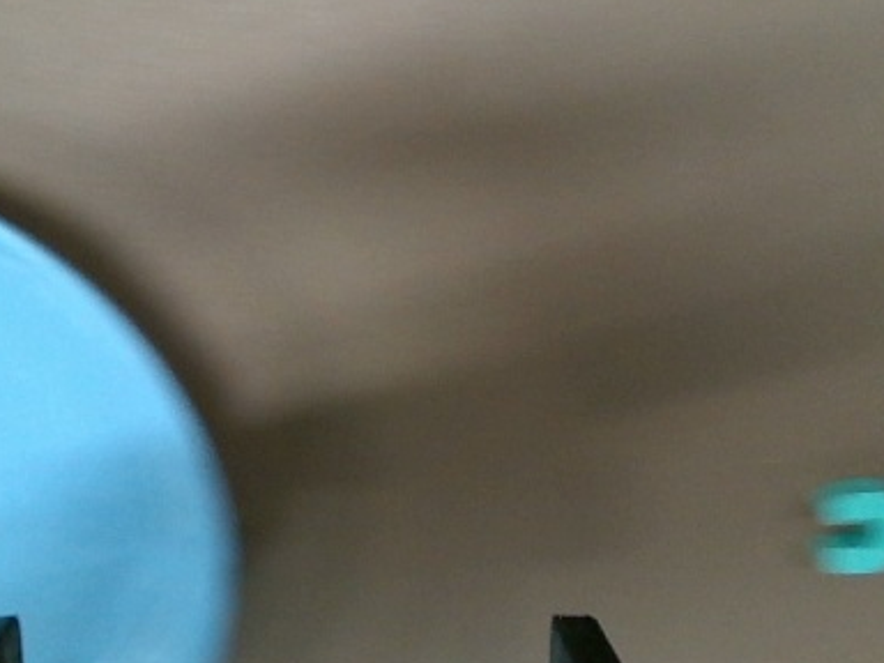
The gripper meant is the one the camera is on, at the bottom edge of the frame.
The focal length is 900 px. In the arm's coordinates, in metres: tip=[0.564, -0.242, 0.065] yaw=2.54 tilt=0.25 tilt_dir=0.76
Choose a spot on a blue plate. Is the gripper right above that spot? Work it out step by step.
Blue plate: at (49, 459)
Spot straight below the gripper: (319, 446)
Offset right in the image: about -0.068 m
Offset up in the image: about 0.002 m
Image right, in the arm's axes = (cos(yaw), sin(yaw)) = (cos(2.54), sin(2.54)) = (-0.824, 0.566)
Image up, in the arm's axes = (-sin(yaw), cos(yaw)) = (-0.566, -0.824)
Move = offset right * image right + offset up * image up = -0.068 * (-0.824, 0.566) + 0.002 * (-0.566, -0.824) = (0.055, -0.040) m
Target = tip + move = (0.564, -0.242) + (0.055, -0.040) = (0.619, -0.282) m
Distance to move = sqrt(0.055^2 + (-0.040)^2) = 0.068 m
Lined up (within 0.02 m)? 0.068 >= 0.02, so no
